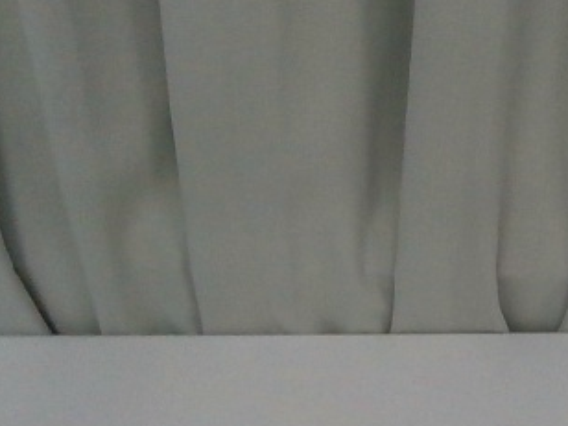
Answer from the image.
Measure the spot at pixel (436, 15) to the spot at pixel (159, 58), straight line. (in metres) Answer: Approx. 0.168 m.
So how far away from us is the spot at pixel (17, 255) in this picture in metres? Answer: Approx. 0.571 m.
what is distance of the spot at pixel (45, 43) to the camera
(in metres) Answer: Approx. 0.448 m.
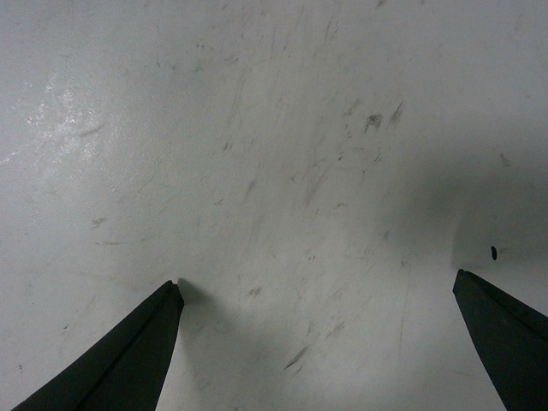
Measure the spot at pixel (271, 32) to the spot at pixel (383, 288), straight line. (in metres) Answer: Approx. 0.085 m.
So how far away from us is the spot at pixel (108, 91) in this picture in metres? Answer: Approx. 0.092 m.
what is distance of the spot at pixel (383, 288) to the camera
(in metres) Answer: Approx. 0.110 m.
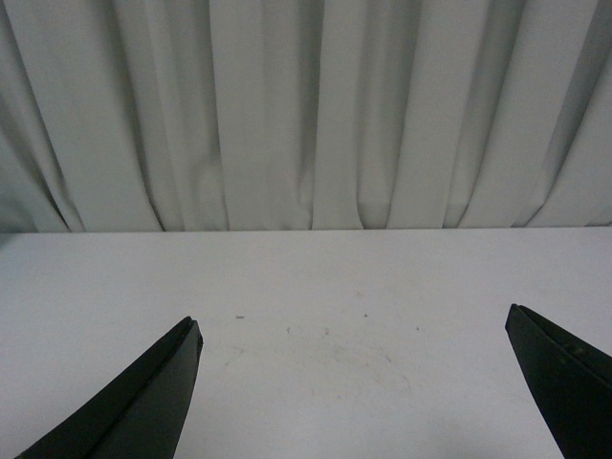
Measure the spot at pixel (116, 184) to the spot at pixel (304, 305), straight line. (in metres) Answer: Approx. 0.331 m.
So how far away from us is the spot at pixel (116, 184) in this picture in metres? Answer: Approx. 0.562 m.
what is distance of the spot at pixel (304, 305) to the camera
(in metres) Answer: Approx. 0.508 m.
